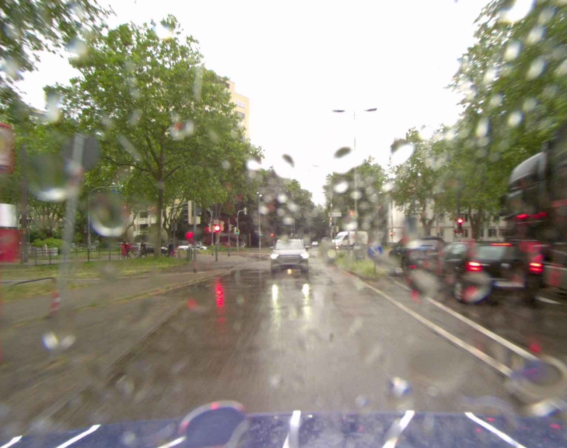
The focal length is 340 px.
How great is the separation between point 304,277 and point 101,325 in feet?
32.0

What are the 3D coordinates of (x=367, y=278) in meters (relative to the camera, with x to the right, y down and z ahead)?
(3.11, 2.02, 12.03)

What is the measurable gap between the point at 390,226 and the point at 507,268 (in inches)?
2597

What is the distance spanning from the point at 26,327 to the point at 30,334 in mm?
502

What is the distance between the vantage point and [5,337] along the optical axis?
20.4ft

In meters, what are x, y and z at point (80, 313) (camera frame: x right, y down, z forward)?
(-4.80, 2.14, 8.06)

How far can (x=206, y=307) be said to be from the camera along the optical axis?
336 inches

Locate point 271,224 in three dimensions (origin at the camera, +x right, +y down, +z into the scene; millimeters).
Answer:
(-2179, 289, 68273)

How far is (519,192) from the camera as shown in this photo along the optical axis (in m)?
9.58

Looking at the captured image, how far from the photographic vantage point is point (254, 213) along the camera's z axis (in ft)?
217

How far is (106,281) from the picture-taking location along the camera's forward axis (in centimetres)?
1447

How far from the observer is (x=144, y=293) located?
1085cm

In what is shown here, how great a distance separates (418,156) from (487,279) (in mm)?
46537

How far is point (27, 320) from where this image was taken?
293 inches

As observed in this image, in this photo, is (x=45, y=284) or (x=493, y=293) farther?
(x=45, y=284)

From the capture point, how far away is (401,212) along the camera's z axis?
64.9 metres

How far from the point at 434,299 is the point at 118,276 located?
13624mm

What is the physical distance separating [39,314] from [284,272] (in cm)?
950

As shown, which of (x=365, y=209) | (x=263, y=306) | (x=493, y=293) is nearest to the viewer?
(x=493, y=293)

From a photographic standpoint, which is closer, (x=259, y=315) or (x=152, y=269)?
(x=259, y=315)

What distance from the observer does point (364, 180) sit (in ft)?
227

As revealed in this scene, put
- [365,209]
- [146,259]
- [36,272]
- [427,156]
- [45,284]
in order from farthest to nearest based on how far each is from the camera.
[365,209] > [427,156] > [146,259] > [36,272] > [45,284]
